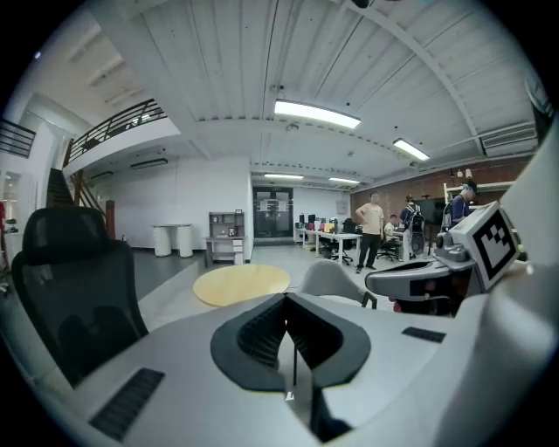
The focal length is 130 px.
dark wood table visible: no
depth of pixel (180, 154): 2.62 m
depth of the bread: not in view
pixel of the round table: (241, 284)
